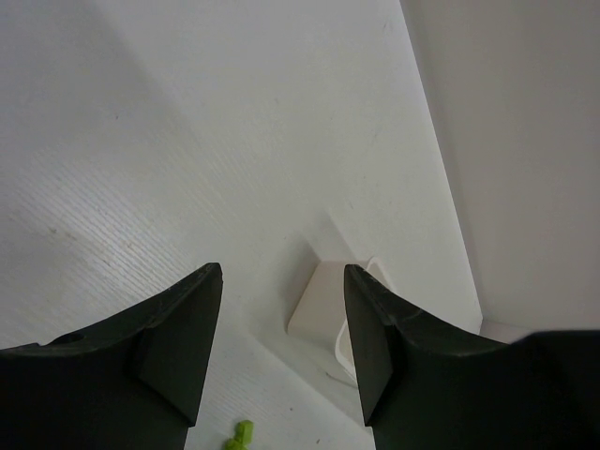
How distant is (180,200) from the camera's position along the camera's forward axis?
0.788 feet

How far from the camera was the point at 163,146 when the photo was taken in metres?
0.229

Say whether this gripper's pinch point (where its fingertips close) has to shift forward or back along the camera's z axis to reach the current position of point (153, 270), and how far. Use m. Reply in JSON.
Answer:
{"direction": "forward", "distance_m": 0.078}

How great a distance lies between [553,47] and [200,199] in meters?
0.493

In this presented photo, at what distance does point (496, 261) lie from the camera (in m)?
0.814

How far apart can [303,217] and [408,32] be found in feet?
1.208

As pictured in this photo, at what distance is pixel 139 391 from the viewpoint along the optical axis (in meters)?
0.072

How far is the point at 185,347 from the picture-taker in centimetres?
10.0

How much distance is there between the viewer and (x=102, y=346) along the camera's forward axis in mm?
65

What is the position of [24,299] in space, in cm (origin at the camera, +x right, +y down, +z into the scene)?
(-13.5, 3.4, 17.6)

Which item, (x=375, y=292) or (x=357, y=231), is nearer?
(x=375, y=292)

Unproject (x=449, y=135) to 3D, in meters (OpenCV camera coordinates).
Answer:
(0.255, -0.164, 0.630)

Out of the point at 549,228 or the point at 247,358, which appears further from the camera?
the point at 549,228

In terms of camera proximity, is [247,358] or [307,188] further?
[307,188]

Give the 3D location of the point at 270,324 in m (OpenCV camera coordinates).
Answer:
(-0.027, 0.081, 0.314)

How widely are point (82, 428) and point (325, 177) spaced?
0.323 m

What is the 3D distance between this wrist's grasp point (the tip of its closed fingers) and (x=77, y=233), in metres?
0.122

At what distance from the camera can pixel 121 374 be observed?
0.065 m

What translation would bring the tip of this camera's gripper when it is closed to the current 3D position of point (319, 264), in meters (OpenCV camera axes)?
(0.023, 0.017, 0.208)

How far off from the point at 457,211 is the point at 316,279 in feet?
1.707

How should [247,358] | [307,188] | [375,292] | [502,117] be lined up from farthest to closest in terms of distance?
[502,117] > [307,188] > [247,358] > [375,292]

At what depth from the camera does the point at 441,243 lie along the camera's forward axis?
65.1 cm

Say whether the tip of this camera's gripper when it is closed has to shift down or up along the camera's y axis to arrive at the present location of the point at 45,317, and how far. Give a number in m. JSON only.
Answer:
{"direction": "down", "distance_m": 0.028}

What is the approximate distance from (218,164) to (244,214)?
0.043 metres

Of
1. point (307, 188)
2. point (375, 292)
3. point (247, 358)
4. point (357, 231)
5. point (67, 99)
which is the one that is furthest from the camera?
point (357, 231)

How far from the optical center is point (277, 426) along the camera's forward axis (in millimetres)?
328

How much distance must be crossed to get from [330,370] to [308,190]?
6.90 inches
